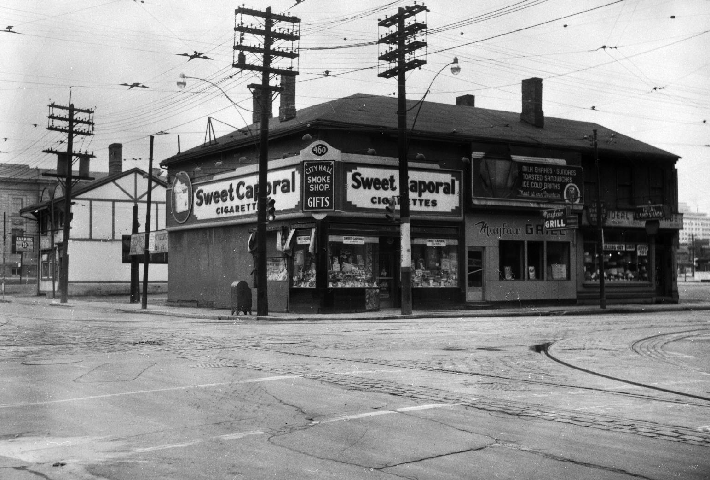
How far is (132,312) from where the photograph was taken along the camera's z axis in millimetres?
32422

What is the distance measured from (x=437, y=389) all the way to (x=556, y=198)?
26.4 metres

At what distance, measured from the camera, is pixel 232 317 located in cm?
2713

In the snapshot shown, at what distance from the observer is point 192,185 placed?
36.4m

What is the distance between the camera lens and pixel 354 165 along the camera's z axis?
29510 millimetres

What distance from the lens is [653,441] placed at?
6614 mm

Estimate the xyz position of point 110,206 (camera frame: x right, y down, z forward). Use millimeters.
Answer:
(-17751, -2458, 53444)

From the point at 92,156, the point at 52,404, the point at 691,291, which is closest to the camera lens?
the point at 52,404

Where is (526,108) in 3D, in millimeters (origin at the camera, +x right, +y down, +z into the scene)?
(9018, -6902, 38544)

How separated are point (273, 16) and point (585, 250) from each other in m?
18.6

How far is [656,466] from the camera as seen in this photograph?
5.76 metres

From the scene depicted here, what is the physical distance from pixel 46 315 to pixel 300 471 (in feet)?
82.2

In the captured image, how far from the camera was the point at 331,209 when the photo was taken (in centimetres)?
2878

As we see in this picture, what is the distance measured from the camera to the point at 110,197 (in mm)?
53537

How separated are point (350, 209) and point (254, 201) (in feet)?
16.8

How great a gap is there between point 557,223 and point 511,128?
6.12m

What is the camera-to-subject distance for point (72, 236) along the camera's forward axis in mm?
51644

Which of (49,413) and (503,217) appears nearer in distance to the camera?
(49,413)

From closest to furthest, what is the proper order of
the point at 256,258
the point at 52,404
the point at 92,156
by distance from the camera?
the point at 52,404 → the point at 256,258 → the point at 92,156

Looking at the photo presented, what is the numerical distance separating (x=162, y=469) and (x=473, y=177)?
2760 centimetres

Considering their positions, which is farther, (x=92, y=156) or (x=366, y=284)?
(x=92, y=156)

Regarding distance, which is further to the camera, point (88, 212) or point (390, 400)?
point (88, 212)

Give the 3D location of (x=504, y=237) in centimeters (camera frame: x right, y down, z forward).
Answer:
(676, -9, 3319)
